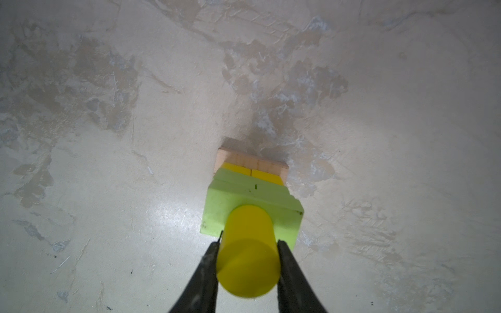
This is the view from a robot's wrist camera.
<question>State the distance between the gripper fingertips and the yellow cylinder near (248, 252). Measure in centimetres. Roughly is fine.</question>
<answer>2cm.</answer>
